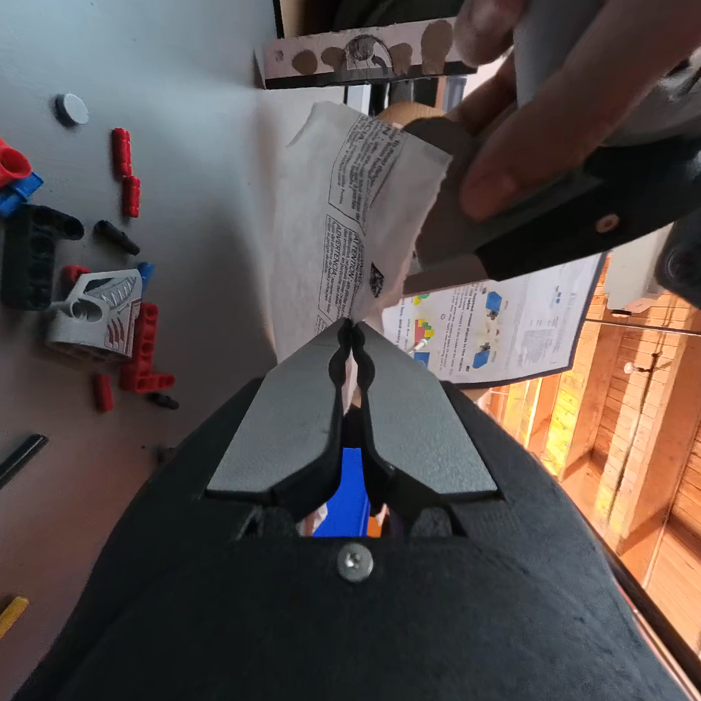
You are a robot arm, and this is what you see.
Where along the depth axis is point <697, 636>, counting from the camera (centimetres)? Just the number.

246.7

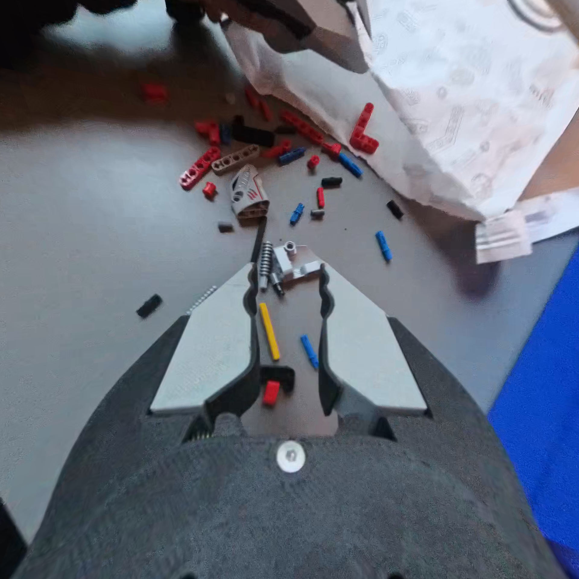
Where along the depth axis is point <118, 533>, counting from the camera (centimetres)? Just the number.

4.0

